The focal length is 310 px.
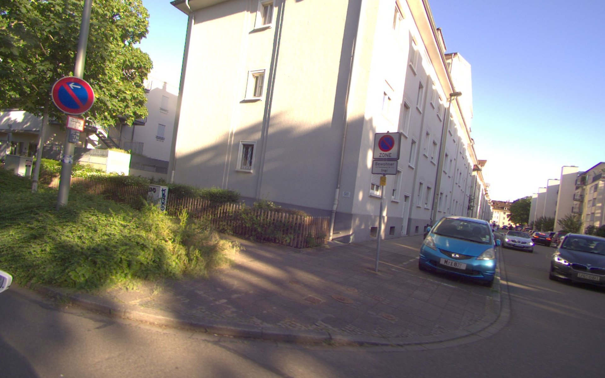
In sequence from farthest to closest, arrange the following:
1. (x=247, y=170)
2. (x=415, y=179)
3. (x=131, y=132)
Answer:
(x=131, y=132), (x=415, y=179), (x=247, y=170)

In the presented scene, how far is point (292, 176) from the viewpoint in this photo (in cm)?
1214

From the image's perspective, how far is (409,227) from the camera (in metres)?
18.0

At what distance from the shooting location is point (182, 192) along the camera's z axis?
1042 cm

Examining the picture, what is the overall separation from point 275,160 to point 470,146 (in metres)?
33.3

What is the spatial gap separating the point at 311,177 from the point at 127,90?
254 inches

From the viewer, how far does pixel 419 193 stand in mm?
19883

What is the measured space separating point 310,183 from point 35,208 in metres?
8.10

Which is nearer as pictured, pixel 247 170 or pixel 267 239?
pixel 267 239

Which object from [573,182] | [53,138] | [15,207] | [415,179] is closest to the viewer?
[15,207]

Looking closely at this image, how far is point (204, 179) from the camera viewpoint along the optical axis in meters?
14.8

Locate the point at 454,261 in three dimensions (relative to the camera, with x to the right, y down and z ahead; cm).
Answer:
(346, 142, 717)

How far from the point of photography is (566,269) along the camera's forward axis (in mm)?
9611

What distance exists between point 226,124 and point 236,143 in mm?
1038

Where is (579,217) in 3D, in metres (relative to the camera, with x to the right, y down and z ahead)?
(61.73, 4.33, 69.54)

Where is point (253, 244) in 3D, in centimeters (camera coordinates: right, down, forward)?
(-131, 118, 813)

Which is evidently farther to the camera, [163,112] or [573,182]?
[573,182]

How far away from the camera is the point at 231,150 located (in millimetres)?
14120

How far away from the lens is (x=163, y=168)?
23.1 m

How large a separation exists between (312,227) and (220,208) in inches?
119

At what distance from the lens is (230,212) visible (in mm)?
9373

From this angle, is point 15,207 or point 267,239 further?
point 267,239

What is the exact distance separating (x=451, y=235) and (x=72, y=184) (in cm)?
979
